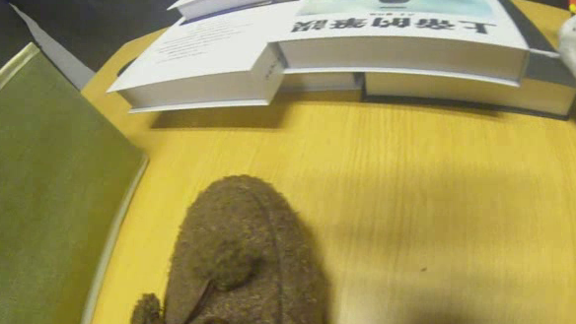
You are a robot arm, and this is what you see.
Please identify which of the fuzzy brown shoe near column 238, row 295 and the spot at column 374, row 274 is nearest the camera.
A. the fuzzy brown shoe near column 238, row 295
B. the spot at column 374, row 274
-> A
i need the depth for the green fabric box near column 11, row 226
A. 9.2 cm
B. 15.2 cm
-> B
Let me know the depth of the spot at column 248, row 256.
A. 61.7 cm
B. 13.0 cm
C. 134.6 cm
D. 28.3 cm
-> B
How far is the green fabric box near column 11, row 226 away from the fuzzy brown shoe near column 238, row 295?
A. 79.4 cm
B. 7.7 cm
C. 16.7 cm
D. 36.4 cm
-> C
